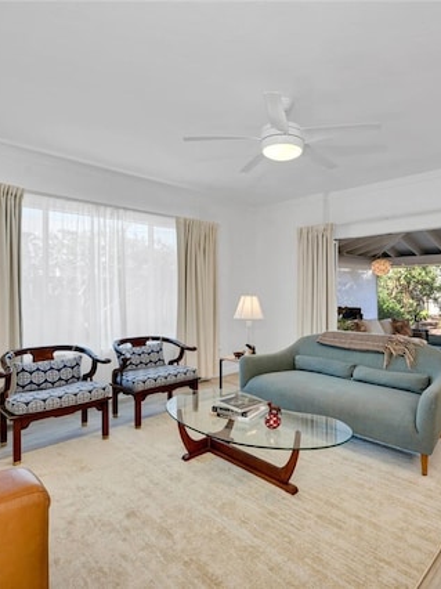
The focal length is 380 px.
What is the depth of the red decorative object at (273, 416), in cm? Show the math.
Endpoints: (275, 405), (271, 429)
Physical span ≈ 17.3 cm
Span in the image = √((275 - 271)² + (429 - 405)²) = 24 px
Distance = focal length · physical span / span in the image = 380 · 17.3 / 24 = 273.9 cm
